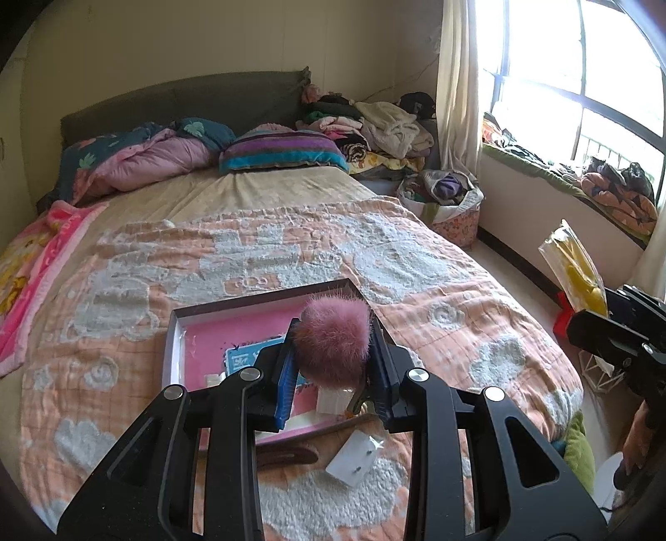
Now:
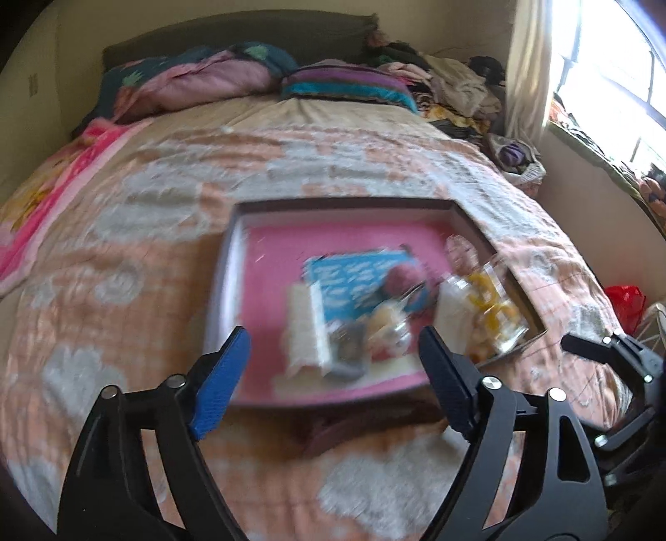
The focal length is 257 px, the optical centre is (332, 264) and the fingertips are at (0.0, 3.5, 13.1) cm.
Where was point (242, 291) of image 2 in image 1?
[183, 379]
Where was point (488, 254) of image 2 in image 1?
[372, 326]
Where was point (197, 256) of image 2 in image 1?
[152, 351]
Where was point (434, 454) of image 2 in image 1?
[320, 484]
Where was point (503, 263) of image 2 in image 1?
[385, 331]
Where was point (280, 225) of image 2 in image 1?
[208, 322]
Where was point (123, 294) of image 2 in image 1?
[105, 381]
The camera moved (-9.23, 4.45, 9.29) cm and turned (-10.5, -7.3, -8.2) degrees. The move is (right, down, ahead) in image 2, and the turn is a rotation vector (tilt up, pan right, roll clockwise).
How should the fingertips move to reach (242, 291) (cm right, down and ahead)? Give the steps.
Same point in image 1: (183, 379)
Lens distortion: too large to triangulate
Depth ≈ 24.0 cm
Right of the camera ≈ -8.7 cm
Down from the camera ≈ 2.6 cm
Offset = (right, down, depth) - fingertips = (-8.7, 2.6, 24.0) - (0.0, 3.5, 13.1) = (-8.7, -0.9, 10.9) cm
Would closing now pinch that exact spot? no
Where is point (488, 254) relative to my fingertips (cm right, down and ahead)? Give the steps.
Same point in image 1: (372, 326)
Lens distortion: too large to triangulate
Depth ≈ 27.5 cm
Right of the camera ≈ 19.4 cm
Down from the camera ≈ -1.3 cm
Offset = (right, down, depth) - fingertips = (19.4, -1.3, 27.5) - (0.0, 3.5, 13.1) = (19.4, -4.8, 14.4) cm
Would closing now pinch that exact spot? no
